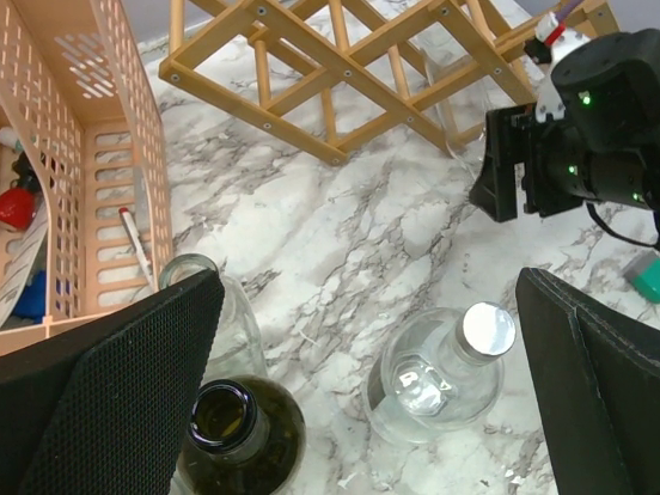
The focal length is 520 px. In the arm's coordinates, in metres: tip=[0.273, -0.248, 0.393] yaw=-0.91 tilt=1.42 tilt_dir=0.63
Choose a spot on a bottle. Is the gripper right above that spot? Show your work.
Bottle: pixel (432, 387)
Spot straight below the gripper: (309, 447)
Offset right in the image: about 0.073 m
Offset up in the image: about 0.019 m
Image right, in the arm's axes = (cos(yaw), sin(yaw)) = (cos(-0.91), sin(-0.91)) = (0.614, -0.790)
Image up, in the arm's axes = (-sin(yaw), cos(yaw)) = (0.790, 0.614)
Move = offset right * image right + offset up * image up = 0.073 * (0.614, -0.790) + 0.019 * (0.790, 0.614) = (0.060, -0.046) m
New position = tip + move = (0.273, -0.248) + (0.060, -0.046) = (0.333, -0.294) m
Length of the move = sqrt(0.060^2 + (-0.046)^2) = 0.076 m
Lined up (within 0.02 m)? 0.076 >= 0.02, so no
